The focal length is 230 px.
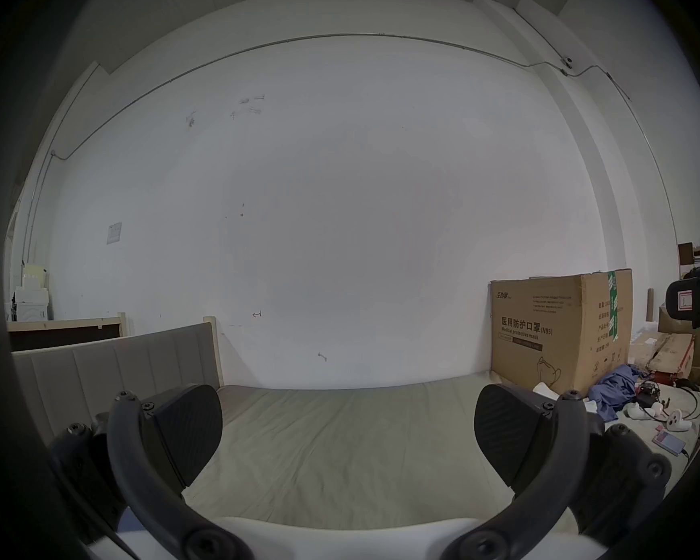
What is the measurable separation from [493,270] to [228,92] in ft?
7.411

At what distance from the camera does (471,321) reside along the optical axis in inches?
43.57

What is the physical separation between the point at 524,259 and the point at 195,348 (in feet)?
6.068

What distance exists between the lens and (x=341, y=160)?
1.160 metres

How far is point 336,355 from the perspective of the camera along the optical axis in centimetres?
110.9

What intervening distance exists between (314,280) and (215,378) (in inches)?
29.99

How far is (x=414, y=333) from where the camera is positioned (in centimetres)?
110.8

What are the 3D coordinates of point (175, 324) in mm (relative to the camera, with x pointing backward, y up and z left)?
(-1128, -284, 1077)

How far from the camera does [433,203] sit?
1.139 meters

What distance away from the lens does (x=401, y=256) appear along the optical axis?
112.9 centimetres

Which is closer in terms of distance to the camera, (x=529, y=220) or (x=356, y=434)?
(x=356, y=434)

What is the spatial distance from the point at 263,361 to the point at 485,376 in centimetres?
117.3

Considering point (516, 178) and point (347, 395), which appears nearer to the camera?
point (347, 395)

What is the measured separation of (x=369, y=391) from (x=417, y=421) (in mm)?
348

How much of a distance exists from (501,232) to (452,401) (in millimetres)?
955

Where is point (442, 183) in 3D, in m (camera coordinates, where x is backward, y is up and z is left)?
(-1.144, 0.541, -0.525)

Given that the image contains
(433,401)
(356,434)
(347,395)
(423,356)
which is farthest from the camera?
(423,356)

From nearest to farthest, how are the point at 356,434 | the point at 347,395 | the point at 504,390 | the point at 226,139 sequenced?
the point at 504,390 → the point at 356,434 → the point at 347,395 → the point at 226,139

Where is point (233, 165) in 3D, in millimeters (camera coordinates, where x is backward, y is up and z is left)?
(-1172, 703, 716)

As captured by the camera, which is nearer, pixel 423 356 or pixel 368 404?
pixel 368 404

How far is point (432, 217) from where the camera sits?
1.136 m

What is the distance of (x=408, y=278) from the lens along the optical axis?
44.22 inches

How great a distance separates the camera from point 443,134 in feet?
3.804
